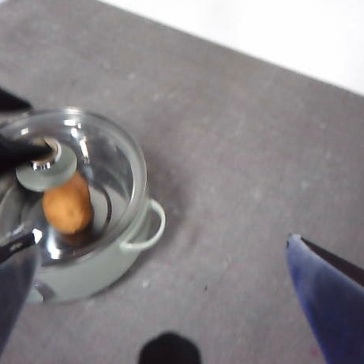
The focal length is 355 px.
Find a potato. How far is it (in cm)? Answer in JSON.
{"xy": [68, 207], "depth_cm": 46.8}
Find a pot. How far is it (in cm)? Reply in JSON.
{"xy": [119, 261], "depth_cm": 45.0}
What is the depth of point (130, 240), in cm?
42.6
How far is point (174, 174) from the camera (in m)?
0.621
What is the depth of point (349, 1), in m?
0.632
